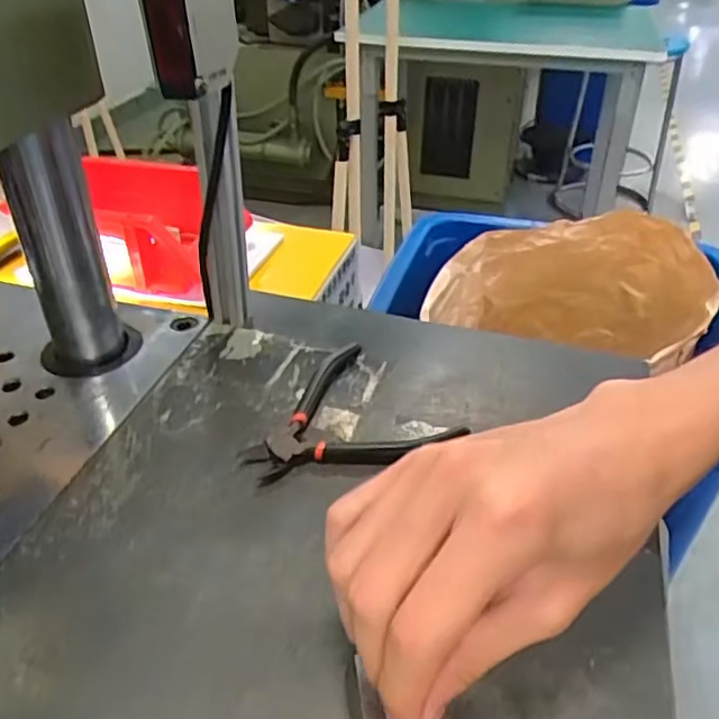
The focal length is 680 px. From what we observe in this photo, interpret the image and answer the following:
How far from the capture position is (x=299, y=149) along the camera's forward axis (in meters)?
2.610

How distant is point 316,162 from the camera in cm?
250.1

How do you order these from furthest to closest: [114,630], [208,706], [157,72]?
[157,72] → [114,630] → [208,706]

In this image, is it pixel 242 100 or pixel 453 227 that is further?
pixel 242 100

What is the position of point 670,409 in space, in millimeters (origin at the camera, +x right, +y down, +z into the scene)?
(124, 20, 274)

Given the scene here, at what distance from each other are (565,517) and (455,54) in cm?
180.9

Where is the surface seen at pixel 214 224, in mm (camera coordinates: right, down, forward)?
(-93, -86, 436)

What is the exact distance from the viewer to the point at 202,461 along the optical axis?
0.374 m

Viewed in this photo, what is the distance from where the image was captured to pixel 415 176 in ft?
8.463

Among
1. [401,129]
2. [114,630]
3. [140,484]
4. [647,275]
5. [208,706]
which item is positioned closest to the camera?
[208,706]

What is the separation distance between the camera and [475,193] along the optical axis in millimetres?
2788

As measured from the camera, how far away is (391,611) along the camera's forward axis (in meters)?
0.215

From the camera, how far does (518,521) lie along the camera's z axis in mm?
203

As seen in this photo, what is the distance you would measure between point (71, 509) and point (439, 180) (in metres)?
2.484

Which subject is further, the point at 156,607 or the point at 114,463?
the point at 114,463

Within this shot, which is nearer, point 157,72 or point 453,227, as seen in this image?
point 157,72

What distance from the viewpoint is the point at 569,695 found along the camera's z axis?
27.4cm

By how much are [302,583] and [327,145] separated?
2505mm

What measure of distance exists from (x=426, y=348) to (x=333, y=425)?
0.321 ft

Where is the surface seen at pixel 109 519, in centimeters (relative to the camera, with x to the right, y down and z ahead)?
(-12.5, 8.0, 34.1)

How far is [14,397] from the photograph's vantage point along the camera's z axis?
1.370 ft

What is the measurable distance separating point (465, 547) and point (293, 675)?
120 millimetres

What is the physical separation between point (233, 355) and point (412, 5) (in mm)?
1976
